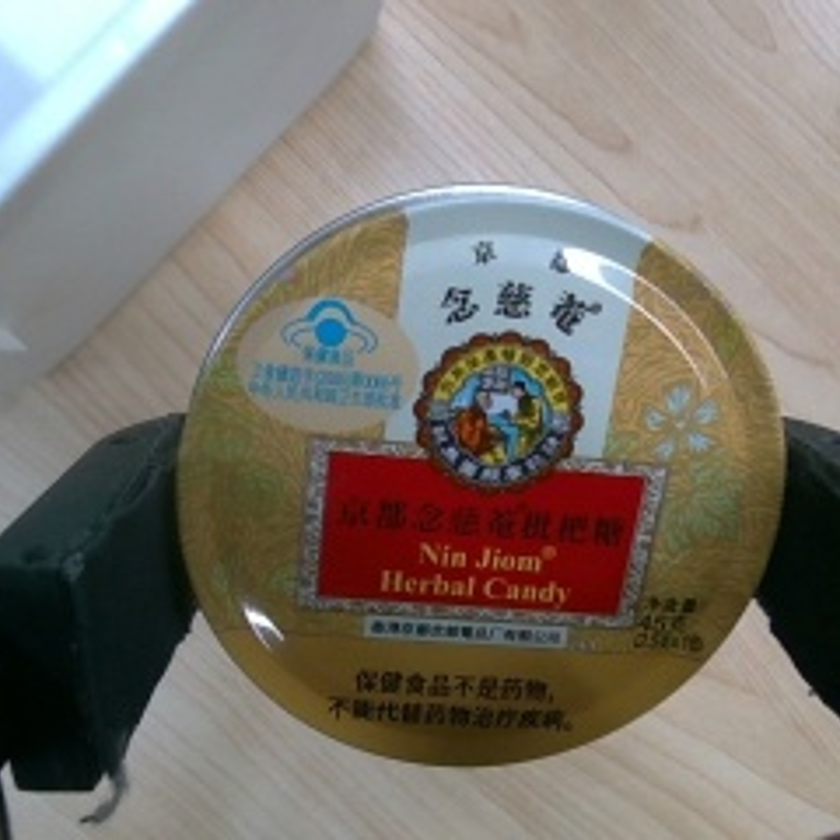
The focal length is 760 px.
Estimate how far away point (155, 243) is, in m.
0.196
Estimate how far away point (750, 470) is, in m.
0.075
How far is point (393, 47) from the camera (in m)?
0.226
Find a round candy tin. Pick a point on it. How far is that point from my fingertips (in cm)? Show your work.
Where the fingertips would meet: pixel (468, 463), depth ≈ 11.2 cm
Round candy tin: pixel (484, 463), depth ≈ 7.3 cm
Forward = object depth - fingertip depth = 7.3 - 11.2 = -3.9 cm
Right of the fingertips ≈ -0.1 cm
Down from the fingertips ≈ -0.2 cm
Total distance = √(forward² + right² + down²) = √((-3.9)² + (-0.1)² + (-0.2)²) = 3.9 cm
